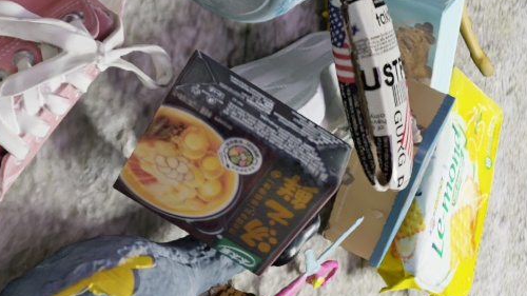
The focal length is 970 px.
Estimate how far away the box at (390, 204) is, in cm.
83.9
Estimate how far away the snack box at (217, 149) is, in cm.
60.6
